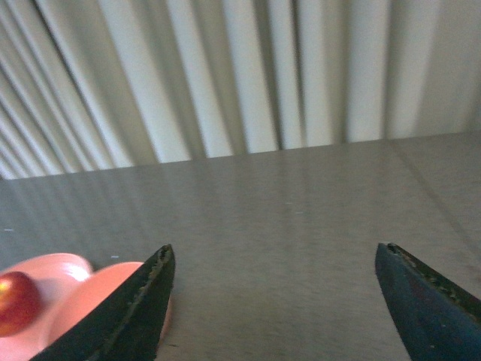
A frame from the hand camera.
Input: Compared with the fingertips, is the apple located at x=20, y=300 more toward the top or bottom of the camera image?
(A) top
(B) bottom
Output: B
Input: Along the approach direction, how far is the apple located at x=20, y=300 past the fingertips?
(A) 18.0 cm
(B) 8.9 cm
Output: A
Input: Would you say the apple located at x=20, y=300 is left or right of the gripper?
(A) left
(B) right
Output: A
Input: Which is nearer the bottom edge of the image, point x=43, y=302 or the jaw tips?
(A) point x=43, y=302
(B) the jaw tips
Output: A
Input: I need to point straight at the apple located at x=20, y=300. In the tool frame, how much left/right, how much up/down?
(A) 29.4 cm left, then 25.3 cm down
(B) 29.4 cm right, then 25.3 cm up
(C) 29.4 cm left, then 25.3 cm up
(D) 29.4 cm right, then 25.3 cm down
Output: A
